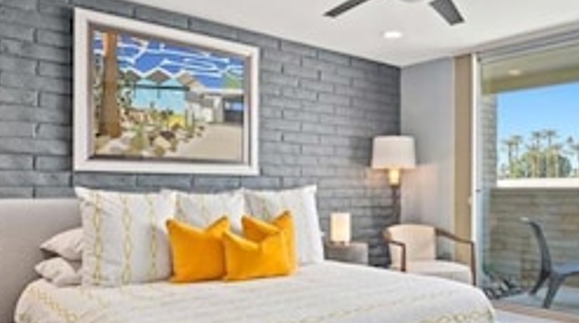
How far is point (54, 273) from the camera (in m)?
3.274
